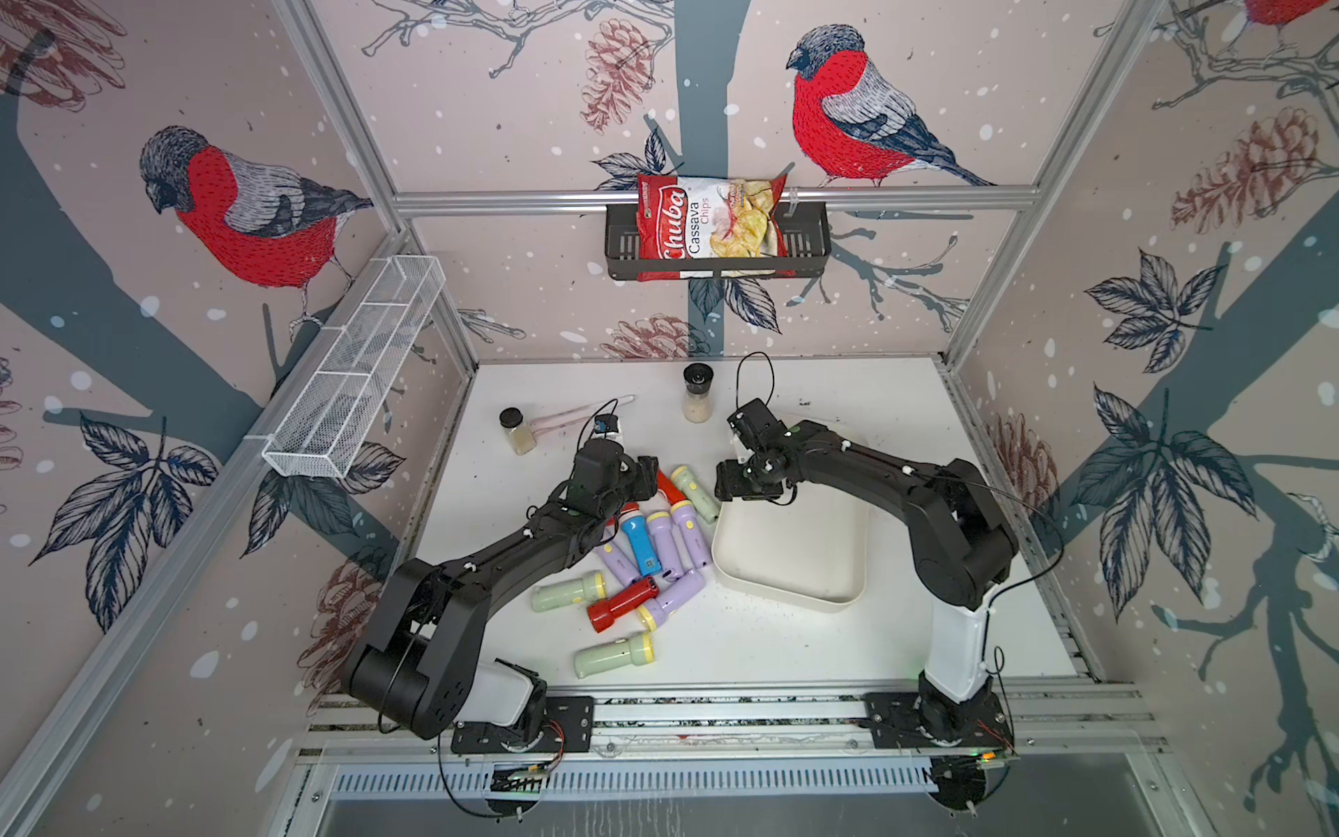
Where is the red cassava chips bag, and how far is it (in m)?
(678, 215), 0.886 m
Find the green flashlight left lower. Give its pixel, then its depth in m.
(592, 585), 0.847 m
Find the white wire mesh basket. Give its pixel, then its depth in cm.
(365, 342), 83.6 cm
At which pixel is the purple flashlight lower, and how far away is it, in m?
(672, 596), 0.839 m
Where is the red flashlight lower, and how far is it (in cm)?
(602, 615), 81.7 cm
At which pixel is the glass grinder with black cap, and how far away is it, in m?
(697, 376), 1.049 m
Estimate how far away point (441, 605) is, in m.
0.48
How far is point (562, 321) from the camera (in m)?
1.21
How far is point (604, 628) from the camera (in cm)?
81.9
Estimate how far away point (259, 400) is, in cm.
68.0
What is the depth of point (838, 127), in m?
0.89
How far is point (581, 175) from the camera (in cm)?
93.7
